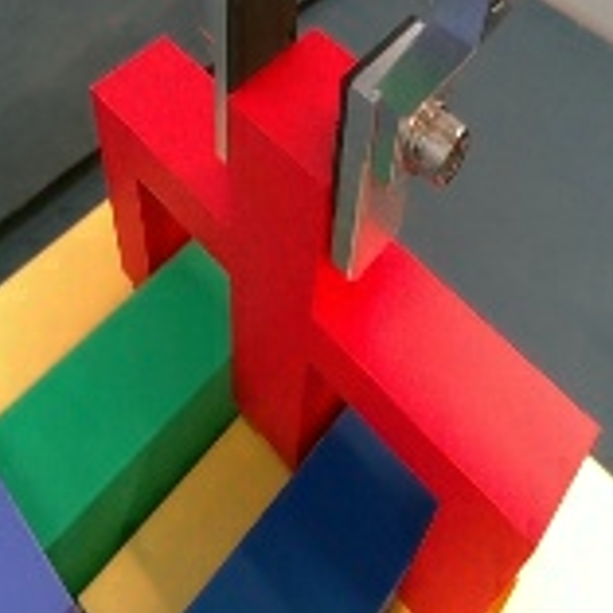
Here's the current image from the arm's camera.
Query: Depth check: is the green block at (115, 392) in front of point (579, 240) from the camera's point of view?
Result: yes
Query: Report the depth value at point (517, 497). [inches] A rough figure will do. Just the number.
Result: 5
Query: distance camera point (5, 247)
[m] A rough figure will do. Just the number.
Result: 0.31
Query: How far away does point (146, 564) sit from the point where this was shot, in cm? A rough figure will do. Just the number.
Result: 19
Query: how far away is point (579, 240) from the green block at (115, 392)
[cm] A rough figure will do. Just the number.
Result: 27
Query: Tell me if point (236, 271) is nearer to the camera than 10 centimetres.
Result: no
